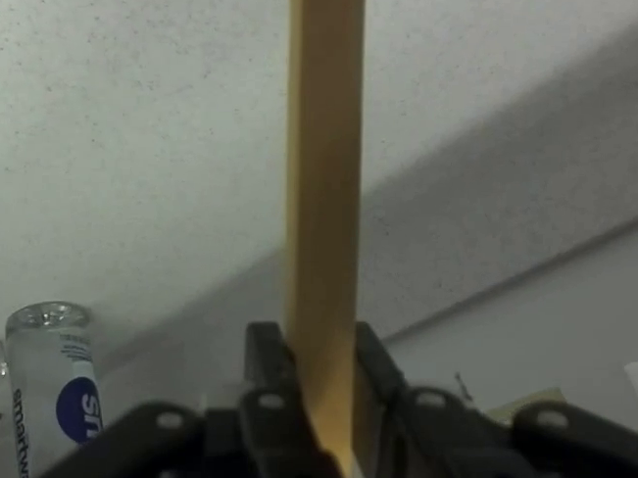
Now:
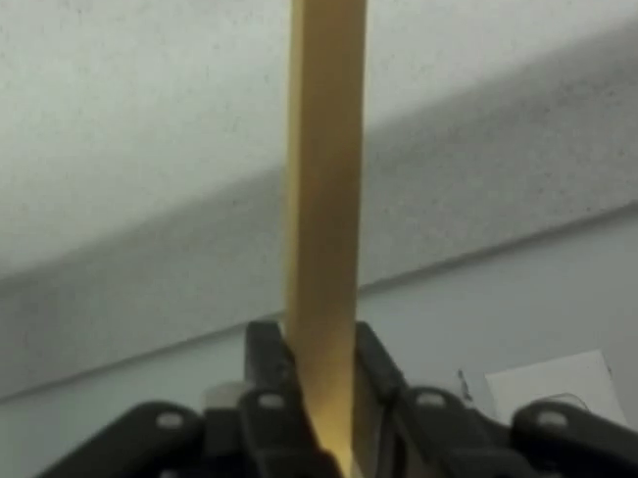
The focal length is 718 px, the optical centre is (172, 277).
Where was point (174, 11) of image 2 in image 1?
[236, 70]
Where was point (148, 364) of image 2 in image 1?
hidden
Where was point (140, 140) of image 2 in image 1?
[230, 190]
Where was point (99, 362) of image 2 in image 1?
hidden
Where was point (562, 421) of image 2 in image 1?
on the gripper
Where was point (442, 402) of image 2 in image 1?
on the gripper
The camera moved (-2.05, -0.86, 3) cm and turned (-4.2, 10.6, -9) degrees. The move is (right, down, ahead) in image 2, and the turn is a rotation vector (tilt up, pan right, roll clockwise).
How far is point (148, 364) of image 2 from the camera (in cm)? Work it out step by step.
Match in image 1: hidden, so can't triangulate
Depth by eye ≈ 63.7 cm
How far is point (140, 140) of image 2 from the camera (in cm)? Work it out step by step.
Match in image 1: (230, 190)
Lens distortion: small
With the camera's turn undone = (230, 190) rotated by (4.2, -10.6, 9) degrees = (114, 136)
Shift in x = 114 − 140 = -26 px
Pixels from centre = 114 − 172 = -58 px
Depth = (focal length × move right − pixels from centre × move ahead) / shift = (718 × (-2.05) − (-58) × 3) / (-26) = (-1471.9 − (-174)) / (-26) = -1297.9 / (-26) = 49.9 cm
